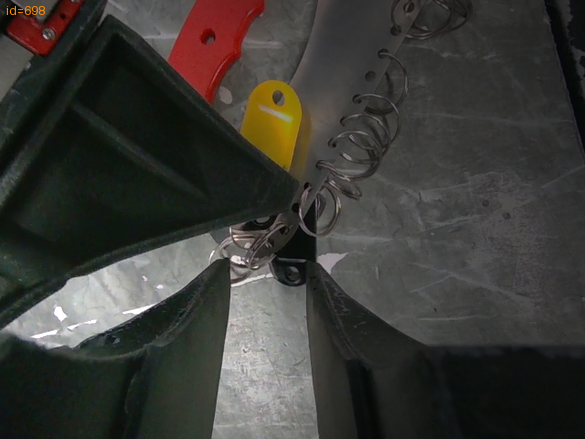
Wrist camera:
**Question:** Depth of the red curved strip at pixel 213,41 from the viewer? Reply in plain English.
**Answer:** Maybe 0.174m.

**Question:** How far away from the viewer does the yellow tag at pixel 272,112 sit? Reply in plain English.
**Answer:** 0.151m or so.

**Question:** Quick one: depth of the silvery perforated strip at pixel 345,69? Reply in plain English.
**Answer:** Somewhere near 0.169m.

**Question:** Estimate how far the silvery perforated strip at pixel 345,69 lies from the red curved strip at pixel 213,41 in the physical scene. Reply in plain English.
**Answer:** I get 0.060m.

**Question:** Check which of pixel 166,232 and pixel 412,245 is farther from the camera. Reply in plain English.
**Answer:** I think pixel 412,245.

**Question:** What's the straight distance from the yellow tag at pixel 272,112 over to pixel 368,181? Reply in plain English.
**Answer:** It comes to 0.052m.

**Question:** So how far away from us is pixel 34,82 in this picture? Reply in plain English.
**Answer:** I'd say 0.080m.

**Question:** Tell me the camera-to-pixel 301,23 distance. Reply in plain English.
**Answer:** Maybe 0.171m.

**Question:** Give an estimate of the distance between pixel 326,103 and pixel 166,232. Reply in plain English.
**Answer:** That's roughly 0.093m.

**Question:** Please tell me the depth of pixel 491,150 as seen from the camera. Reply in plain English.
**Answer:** Roughly 0.163m.

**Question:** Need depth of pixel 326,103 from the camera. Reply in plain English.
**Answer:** 0.172m or so.

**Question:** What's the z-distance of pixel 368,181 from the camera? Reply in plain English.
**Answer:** Close to 0.172m.

